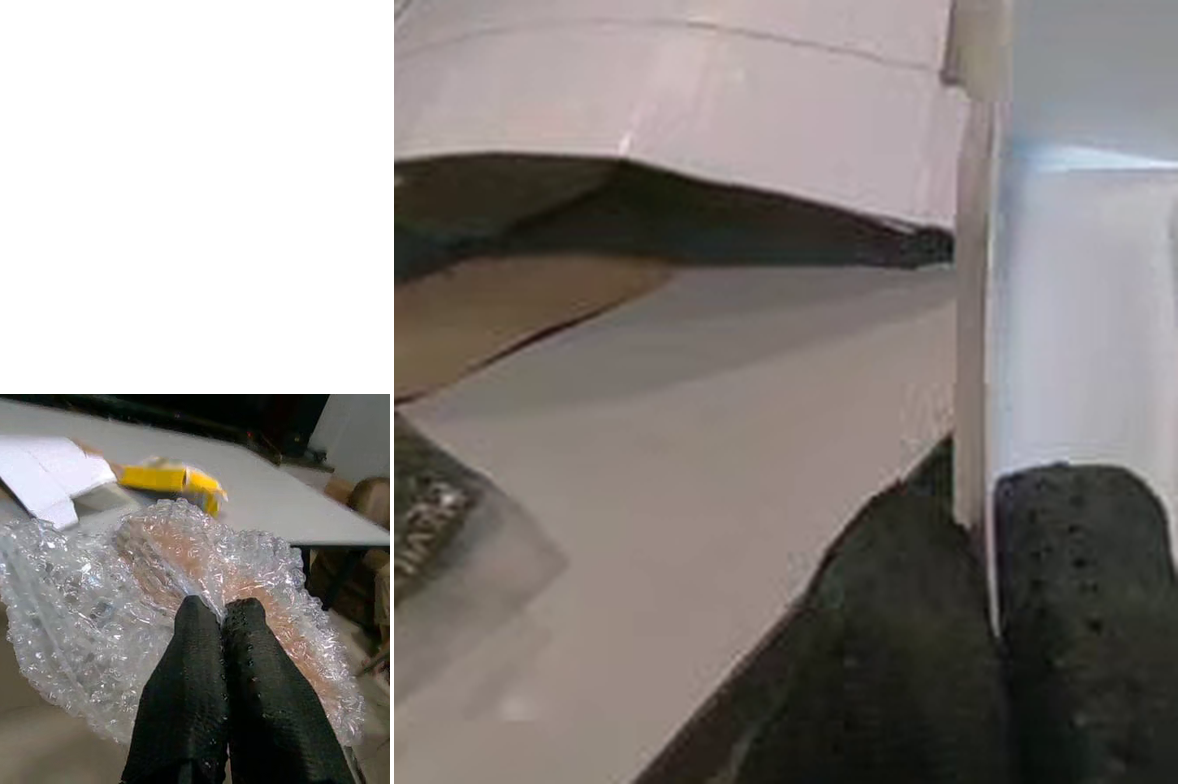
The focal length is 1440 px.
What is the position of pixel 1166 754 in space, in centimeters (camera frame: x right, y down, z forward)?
(1.7, 1.6, 6.4)

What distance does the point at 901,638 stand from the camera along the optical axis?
7.0 cm

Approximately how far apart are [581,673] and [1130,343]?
160 millimetres

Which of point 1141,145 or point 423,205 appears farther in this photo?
point 423,205

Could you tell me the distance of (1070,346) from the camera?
0.406 feet

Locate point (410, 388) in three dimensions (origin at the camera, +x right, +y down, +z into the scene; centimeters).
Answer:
(-8.9, 0.0, 34.7)

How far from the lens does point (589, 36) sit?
356 mm

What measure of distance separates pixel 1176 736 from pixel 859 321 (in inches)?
10.38

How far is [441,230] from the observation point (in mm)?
389

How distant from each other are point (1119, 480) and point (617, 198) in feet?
1.002

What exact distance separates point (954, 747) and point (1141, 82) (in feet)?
0.323

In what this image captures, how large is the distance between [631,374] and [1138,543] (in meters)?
0.254

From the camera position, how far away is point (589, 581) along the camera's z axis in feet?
0.910

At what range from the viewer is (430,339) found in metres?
0.361

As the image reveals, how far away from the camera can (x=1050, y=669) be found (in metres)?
0.071

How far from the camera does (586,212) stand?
0.385m

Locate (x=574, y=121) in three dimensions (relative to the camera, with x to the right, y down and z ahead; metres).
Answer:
(-0.047, -0.061, 0.331)

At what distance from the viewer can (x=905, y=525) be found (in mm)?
85

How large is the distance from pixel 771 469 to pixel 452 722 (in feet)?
0.264

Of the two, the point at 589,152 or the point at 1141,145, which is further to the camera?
the point at 589,152
